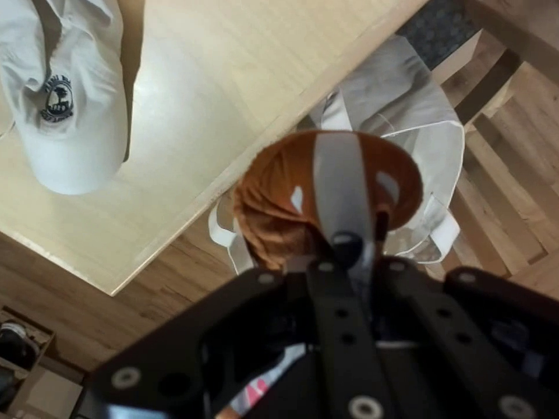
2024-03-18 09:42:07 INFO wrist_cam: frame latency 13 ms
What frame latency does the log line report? The log line reports a frame latency of 13 ms.
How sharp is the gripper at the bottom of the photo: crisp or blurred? Somewhat blurred
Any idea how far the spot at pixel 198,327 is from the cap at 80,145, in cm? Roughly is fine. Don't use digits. thirty-six centimetres
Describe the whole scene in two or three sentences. A black gripper holds a brown and orange fabric item with a pale stripe above an open whitish fabric bag or bin. To the left, a pale cap with a dark emblem lies on a light wooden table. A wooden floor is visible below.
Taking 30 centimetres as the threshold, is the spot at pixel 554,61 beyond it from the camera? yes
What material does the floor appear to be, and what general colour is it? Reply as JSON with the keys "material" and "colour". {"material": "wood", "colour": "brown"}
